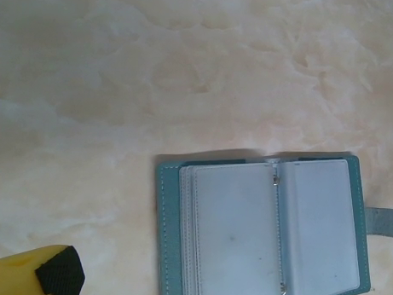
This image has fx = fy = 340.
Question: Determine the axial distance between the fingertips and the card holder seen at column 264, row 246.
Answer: It's 3.5 inches.

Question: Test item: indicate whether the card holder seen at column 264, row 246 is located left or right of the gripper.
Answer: My answer: right.

